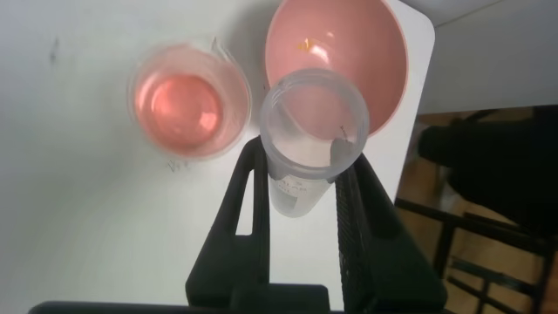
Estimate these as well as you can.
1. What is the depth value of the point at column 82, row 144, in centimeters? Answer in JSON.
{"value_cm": 25.4}
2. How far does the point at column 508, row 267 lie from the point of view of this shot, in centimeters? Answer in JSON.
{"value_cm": 150.7}
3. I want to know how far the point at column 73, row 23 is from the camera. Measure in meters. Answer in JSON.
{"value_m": 0.244}
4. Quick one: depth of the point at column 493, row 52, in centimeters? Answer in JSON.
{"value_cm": 43.0}
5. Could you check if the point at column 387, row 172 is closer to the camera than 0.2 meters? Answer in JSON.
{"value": false}
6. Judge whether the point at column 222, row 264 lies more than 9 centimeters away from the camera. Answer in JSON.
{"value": false}
